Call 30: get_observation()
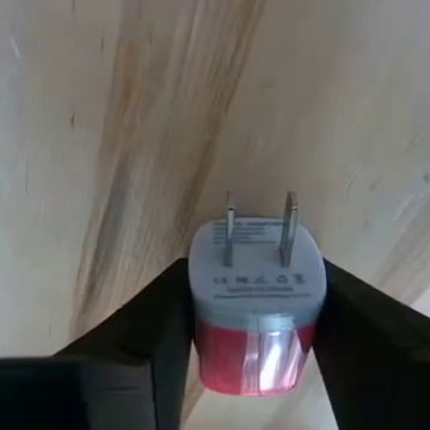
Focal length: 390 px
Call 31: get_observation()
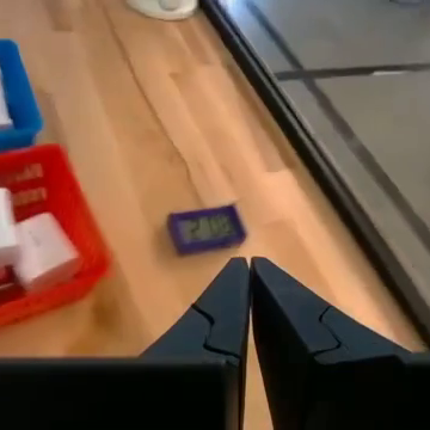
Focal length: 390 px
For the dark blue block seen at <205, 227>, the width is 4cm.
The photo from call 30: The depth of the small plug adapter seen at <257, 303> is 8cm.
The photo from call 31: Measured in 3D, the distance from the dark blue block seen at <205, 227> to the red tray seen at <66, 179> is 12cm.
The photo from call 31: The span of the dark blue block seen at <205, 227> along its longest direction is 6cm.
